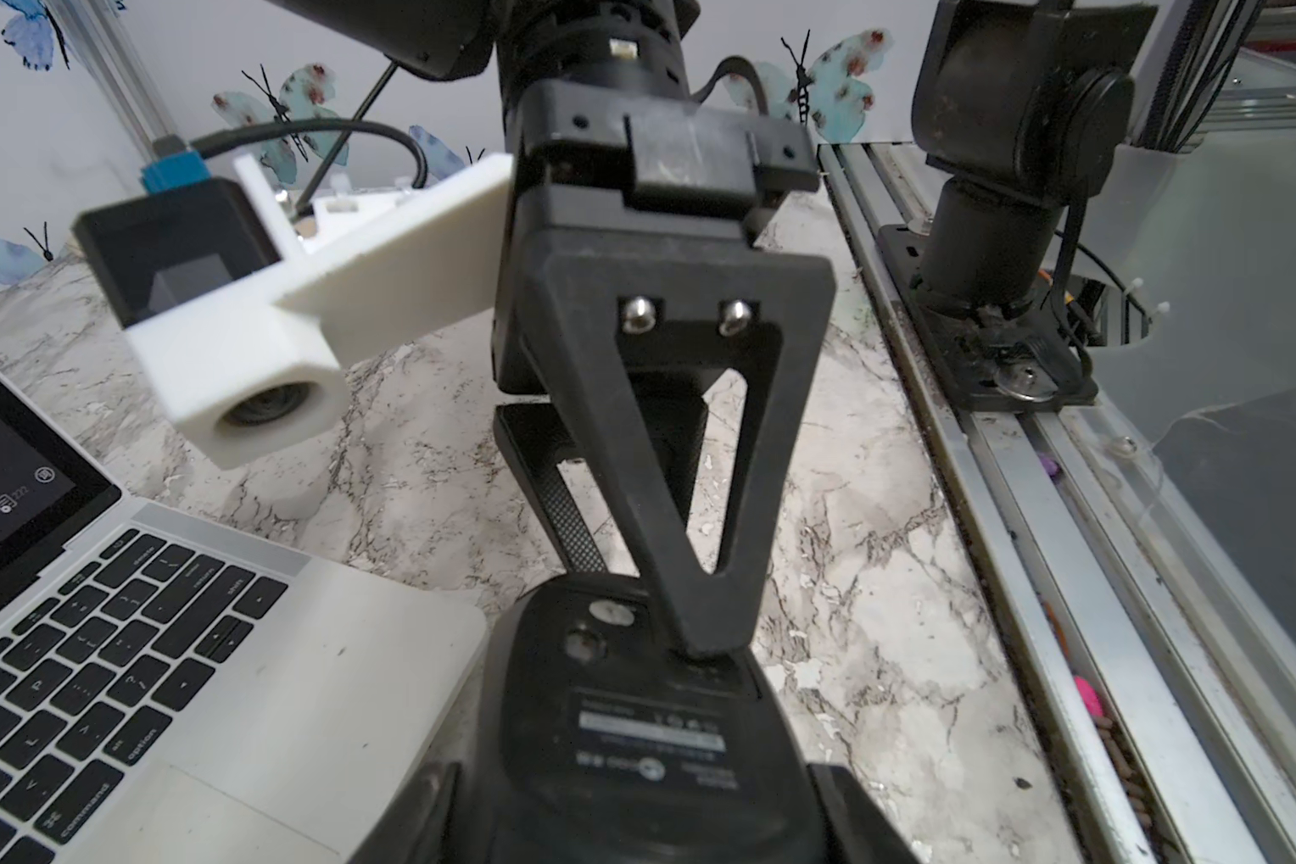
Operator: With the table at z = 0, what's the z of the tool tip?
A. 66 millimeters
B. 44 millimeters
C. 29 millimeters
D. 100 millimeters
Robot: D
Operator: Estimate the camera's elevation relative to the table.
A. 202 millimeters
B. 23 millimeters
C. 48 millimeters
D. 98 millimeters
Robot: A
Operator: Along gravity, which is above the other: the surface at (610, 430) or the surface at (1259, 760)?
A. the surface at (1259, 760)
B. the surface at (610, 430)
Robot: B
